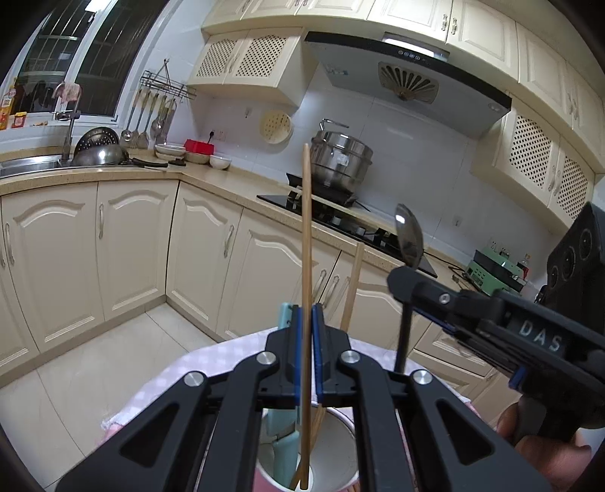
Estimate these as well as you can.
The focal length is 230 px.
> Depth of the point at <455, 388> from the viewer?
Approximately 71.5 centimeters
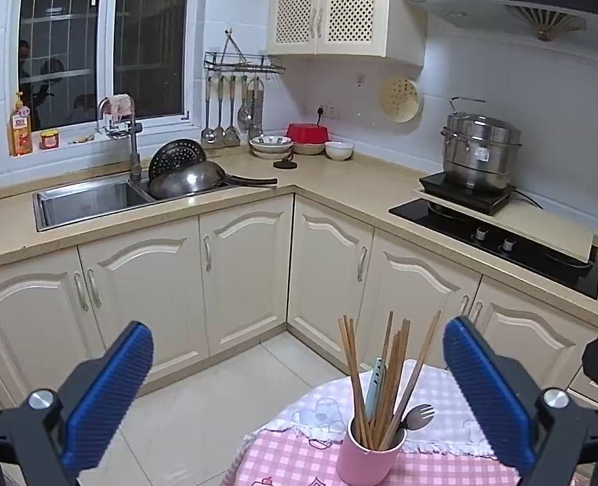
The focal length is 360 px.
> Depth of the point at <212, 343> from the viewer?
Approximately 147.0 centimeters
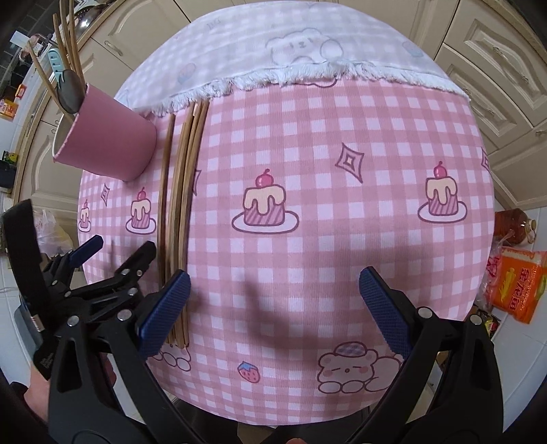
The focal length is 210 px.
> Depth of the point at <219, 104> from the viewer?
Approximately 19.2 centimeters
